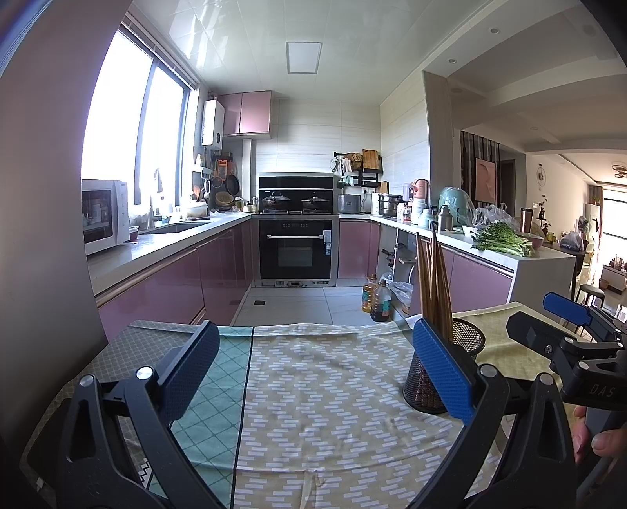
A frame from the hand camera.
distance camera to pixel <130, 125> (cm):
112.9
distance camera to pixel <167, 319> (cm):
73.1
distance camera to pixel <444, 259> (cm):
114.9
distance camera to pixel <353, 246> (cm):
256.7
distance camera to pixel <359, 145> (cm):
285.7
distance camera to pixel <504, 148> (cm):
310.3
